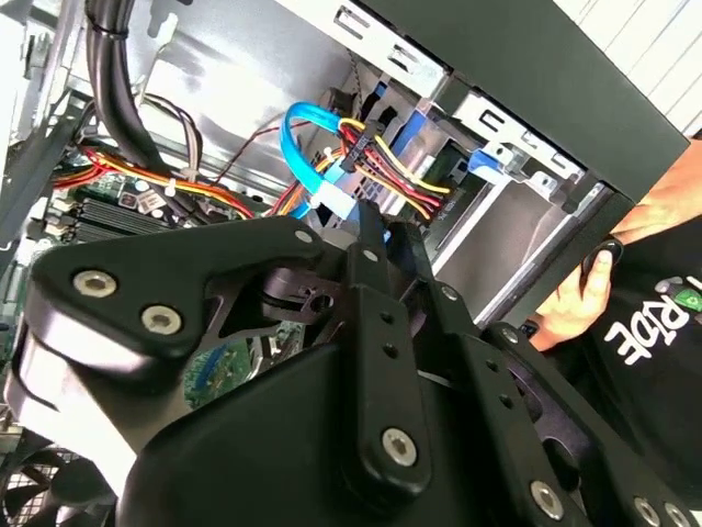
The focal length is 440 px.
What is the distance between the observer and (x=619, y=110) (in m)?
0.182

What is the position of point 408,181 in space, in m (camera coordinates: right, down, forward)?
(0.026, -0.036, 0.196)

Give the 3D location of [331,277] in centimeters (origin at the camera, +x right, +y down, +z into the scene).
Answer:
(-0.5, 0.4, 11.4)

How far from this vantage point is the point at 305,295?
4.39 inches

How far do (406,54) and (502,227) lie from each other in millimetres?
162

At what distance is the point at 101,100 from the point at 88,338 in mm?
140

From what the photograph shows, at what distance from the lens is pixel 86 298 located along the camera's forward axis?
0.215ft

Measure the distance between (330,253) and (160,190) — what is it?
0.152 metres

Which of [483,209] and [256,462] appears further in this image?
[483,209]

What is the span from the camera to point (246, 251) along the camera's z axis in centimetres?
9.6

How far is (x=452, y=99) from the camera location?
164 millimetres

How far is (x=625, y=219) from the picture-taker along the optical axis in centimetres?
42.5

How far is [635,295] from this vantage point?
0.596 m

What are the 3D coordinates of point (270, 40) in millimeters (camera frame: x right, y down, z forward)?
(-53, -147, 287)

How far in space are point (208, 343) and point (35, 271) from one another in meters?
0.038

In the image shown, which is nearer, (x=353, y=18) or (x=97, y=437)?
(x=97, y=437)

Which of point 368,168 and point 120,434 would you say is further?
point 368,168

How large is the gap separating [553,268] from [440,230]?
0.223 feet

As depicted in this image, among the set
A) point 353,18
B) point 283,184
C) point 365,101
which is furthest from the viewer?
point 283,184

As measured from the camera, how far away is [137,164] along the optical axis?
8.44 inches

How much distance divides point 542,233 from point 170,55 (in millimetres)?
254

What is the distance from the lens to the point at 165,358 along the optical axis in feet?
0.216

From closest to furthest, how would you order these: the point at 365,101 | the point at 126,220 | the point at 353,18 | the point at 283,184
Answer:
the point at 353,18, the point at 365,101, the point at 126,220, the point at 283,184
